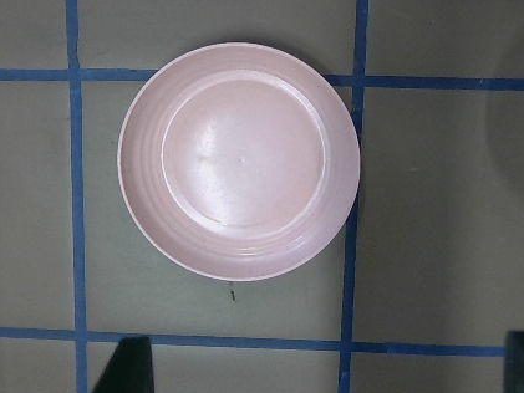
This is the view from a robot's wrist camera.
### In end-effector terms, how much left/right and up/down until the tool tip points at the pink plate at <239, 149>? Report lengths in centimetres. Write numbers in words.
Left by five centimetres, then up by one centimetre

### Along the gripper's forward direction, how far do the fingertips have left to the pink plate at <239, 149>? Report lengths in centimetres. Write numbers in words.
Thirty-four centimetres

